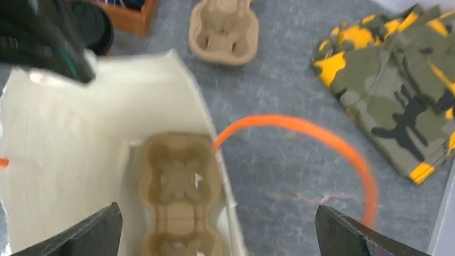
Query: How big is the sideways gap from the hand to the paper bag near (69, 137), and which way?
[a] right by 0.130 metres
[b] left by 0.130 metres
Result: b
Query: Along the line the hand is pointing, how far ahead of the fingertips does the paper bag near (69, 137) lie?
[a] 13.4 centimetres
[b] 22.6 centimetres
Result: a
